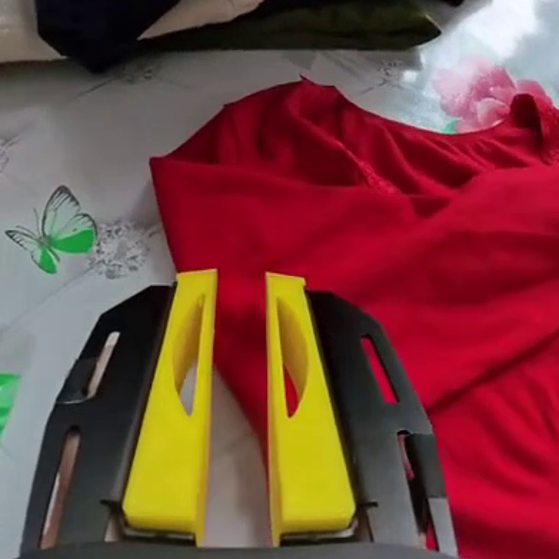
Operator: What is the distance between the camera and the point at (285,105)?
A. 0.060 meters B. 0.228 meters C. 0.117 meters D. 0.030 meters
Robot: B.
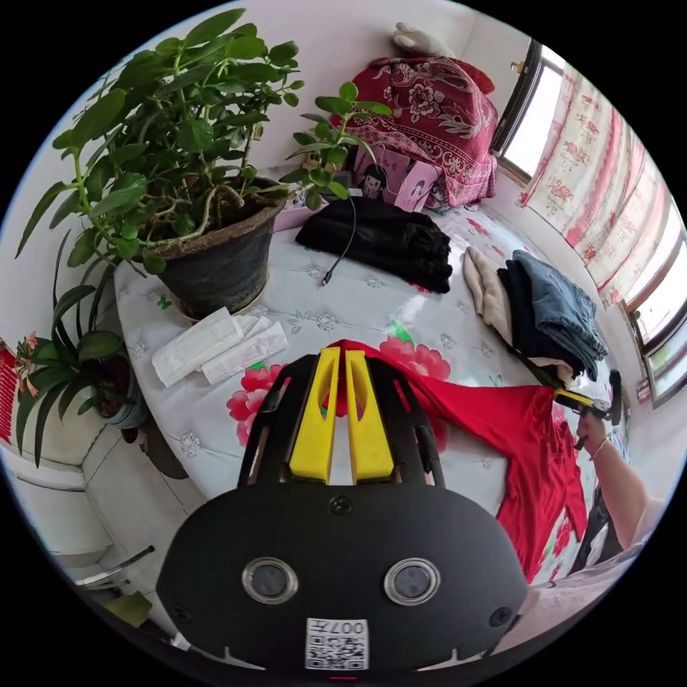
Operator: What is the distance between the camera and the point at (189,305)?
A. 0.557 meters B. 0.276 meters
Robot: B.
